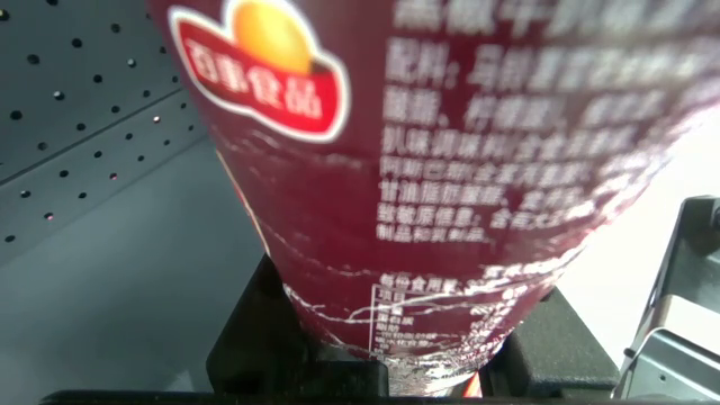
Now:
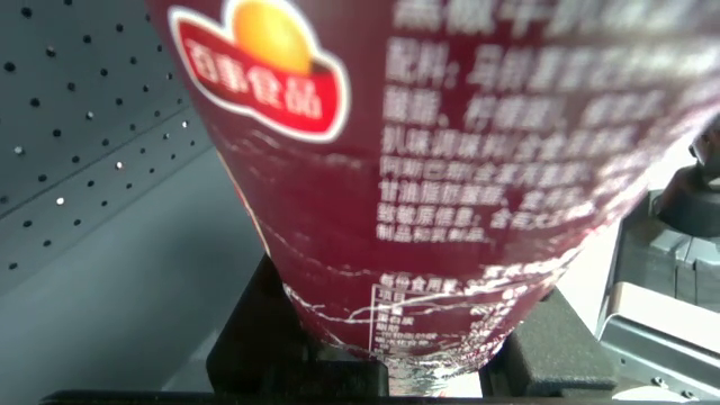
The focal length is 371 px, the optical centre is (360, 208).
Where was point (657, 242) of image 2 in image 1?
[714, 255]
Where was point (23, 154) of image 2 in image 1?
[63, 101]
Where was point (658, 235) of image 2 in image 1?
[717, 247]
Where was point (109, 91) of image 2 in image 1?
[154, 40]
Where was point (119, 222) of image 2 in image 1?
[154, 180]
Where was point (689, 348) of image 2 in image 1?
out of view
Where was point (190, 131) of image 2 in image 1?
hidden
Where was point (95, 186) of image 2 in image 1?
[132, 140]
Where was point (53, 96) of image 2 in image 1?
[96, 40]
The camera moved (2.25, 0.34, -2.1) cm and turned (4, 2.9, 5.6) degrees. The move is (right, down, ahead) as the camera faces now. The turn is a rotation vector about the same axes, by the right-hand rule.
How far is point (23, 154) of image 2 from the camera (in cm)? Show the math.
Match in image 1: (63, 101)
Lens distortion: small
With the camera's turn undone = (63, 101) rotated by (-4, -2.9, -5.6) degrees = (28, 155)
Disparity in x = 28 - 23 = 5 px, too small to triangulate
Depth by eye ≈ 25.3 cm
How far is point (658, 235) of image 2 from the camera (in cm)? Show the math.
Match in image 1: (717, 247)
Lens distortion: small
With the camera's turn undone = (717, 247) rotated by (-4, -2.9, -5.6) degrees = (688, 238)
Disparity in x = 688 - 658 = 30 px
Pixels from centre = 688 - 360 = 328 px
Depth = (focal length * move right - pixels from centre * move ahead) / disparity = (371 * 2.25 - 328 * (-2.1)) / 30 = (834.75 - (-688.8)) / 30 = 1523.55 / 30 = 50.8 cm
